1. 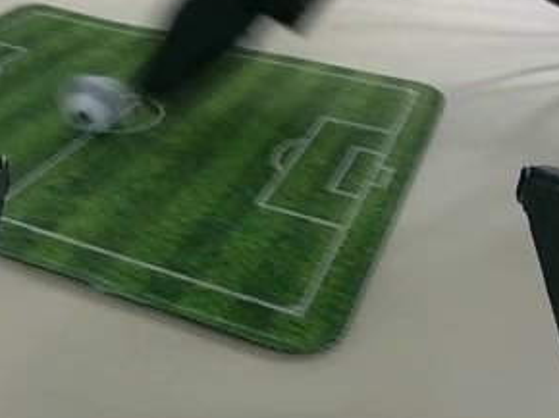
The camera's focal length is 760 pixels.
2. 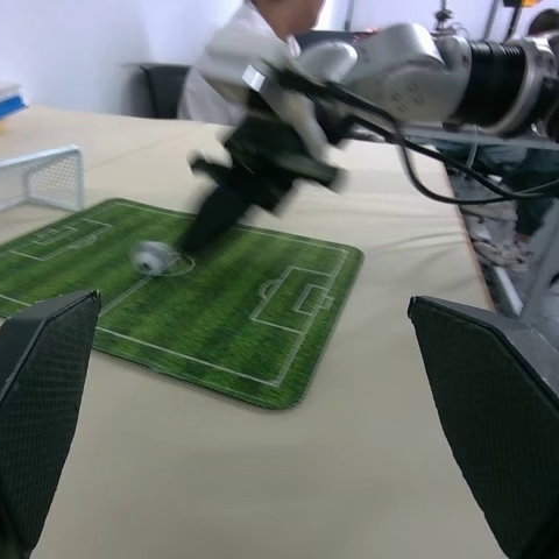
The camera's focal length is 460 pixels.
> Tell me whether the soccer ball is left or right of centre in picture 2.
Left
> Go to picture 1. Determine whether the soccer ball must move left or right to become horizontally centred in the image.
Right
